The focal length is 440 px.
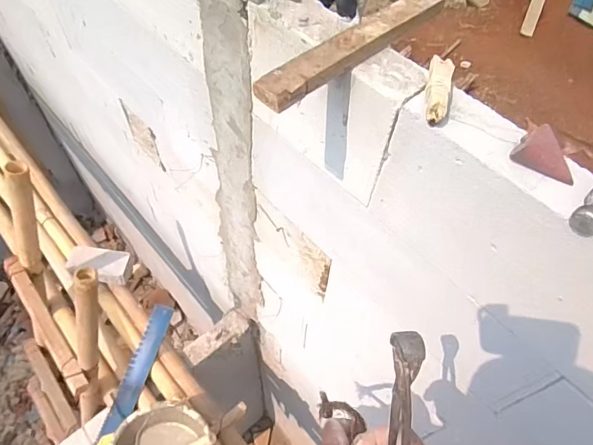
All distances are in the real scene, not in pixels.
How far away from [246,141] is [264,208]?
0.573ft

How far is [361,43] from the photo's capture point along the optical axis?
1.622ft

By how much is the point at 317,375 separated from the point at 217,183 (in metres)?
0.740

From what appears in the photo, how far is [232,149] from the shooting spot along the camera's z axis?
0.888 meters

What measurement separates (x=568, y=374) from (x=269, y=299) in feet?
2.992

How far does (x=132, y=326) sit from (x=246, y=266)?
56.0 centimetres

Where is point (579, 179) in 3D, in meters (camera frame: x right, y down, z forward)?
(0.281, -0.043, 0.426)

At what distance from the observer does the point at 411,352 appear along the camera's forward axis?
1.029 feet

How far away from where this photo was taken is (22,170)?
1165 millimetres

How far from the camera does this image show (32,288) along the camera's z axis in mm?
1324

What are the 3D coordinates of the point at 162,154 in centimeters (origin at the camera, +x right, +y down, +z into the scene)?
(-41.0, -21.0, 134.6)

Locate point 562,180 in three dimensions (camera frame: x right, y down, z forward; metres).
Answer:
(0.259, -0.041, 0.417)

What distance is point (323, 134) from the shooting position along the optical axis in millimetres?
621

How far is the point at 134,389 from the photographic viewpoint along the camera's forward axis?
1.407 metres

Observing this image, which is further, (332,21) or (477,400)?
(477,400)

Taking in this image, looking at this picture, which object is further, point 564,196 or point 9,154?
point 9,154

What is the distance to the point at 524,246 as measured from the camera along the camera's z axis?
45.1 cm

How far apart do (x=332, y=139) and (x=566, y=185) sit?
0.970 feet

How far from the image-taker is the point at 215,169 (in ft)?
3.482

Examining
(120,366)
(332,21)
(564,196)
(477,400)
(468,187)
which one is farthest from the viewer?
(120,366)

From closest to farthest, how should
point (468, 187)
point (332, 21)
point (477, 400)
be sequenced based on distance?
point (468, 187) → point (332, 21) → point (477, 400)

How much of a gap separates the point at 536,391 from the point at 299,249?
477 millimetres
